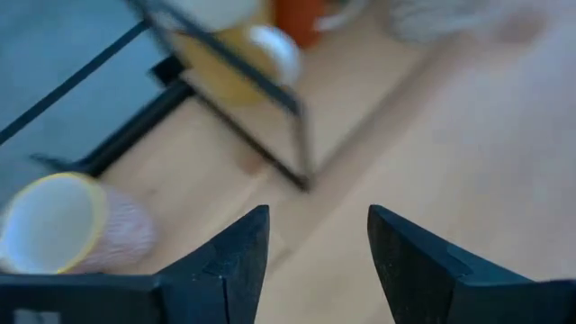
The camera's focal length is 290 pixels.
Question: Give me the in-plane correction for aiming the gripper at the mug @ (78, 229).
Answer: left by 17.5 cm / down by 6.9 cm

Question: Give me the in-plane correction for aiming the gripper at the handle @ (266, 36).
Answer: left by 2.9 cm / up by 7.2 cm

Question: What is the depth gap between the gripper fingertips and the mug @ (78, 229), along the approach direction only?
Answer: around 9.6 cm

Question: the depth at the handle @ (266, 36)?
Answer: around 22.1 cm

